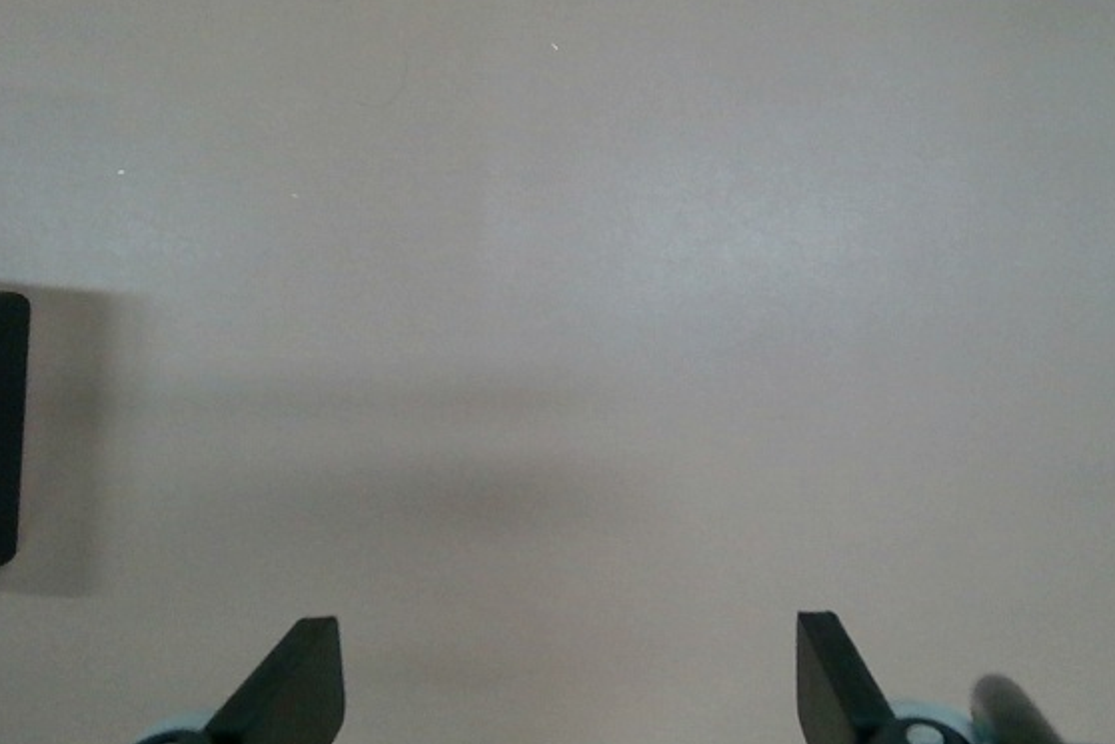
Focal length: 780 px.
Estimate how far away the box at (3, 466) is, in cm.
63.0
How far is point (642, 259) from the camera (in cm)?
63.3
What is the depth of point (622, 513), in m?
0.65
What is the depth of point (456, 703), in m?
0.65
